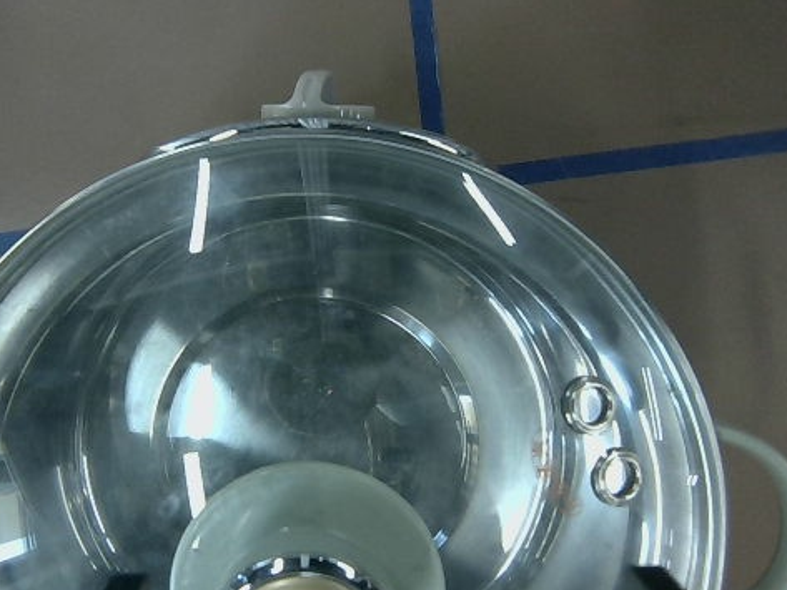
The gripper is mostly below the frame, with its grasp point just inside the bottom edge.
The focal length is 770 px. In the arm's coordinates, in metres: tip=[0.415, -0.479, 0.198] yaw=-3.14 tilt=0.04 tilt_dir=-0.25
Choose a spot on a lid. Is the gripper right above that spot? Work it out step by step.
Lid: at (536, 384)
Spot straight below the gripper: (378, 538)
Error right in the picture ≈ 0.054 m
Error up in the picture ≈ 0.023 m
Picture right, in the arm's axes = (cos(yaw), sin(yaw)) = (cos(-3.14), sin(-3.14)) = (-1.000, -0.002)
Picture up, in the arm's axes = (-sin(yaw), cos(yaw)) = (0.002, -1.000)
Move = error right × picture right + error up × picture up = 0.054 × (-1.000, -0.002) + 0.023 × (0.002, -1.000) = (-0.054, -0.023) m
New position = tip + move = (0.415, -0.479) + (-0.054, -0.023) = (0.361, -0.502) m
Distance to move = √((-0.054)² + (-0.023)²) = 0.059 m
Lined up (within 0.02 m)? 0.059 ≥ 0.02, so no
